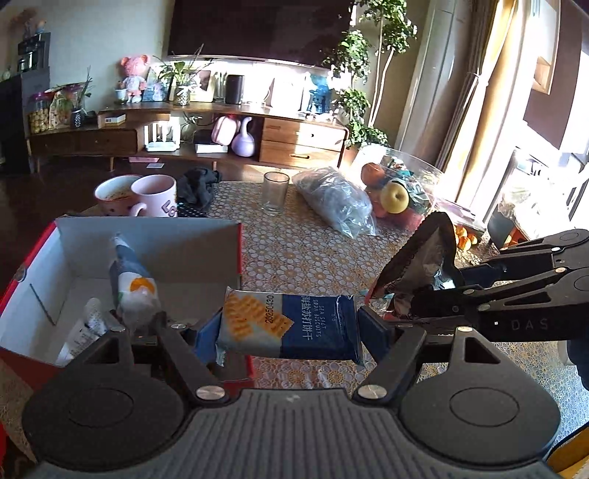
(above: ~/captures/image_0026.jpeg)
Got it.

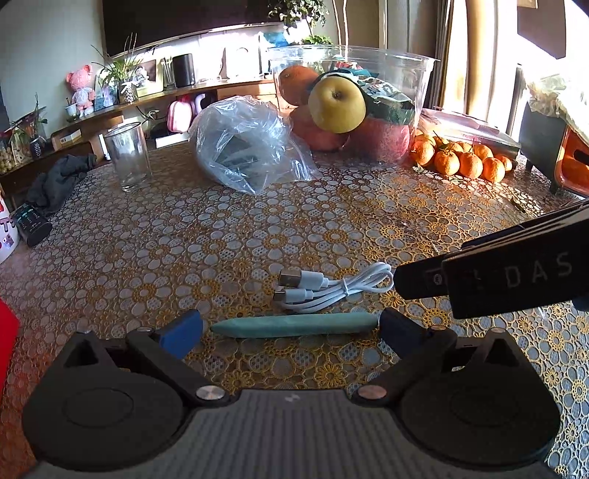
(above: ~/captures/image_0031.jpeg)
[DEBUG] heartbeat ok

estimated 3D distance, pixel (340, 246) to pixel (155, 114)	182.5 centimeters
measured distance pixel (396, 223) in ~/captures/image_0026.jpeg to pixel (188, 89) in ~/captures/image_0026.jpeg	155.5 centimeters
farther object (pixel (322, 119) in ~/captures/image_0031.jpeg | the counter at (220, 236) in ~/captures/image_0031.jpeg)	Pixel (322, 119) in ~/captures/image_0031.jpeg
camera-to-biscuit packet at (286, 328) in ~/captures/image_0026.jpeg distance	13.6 centimeters
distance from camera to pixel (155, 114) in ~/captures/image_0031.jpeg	151.4 centimeters
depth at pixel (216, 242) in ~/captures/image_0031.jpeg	22.0 centimeters
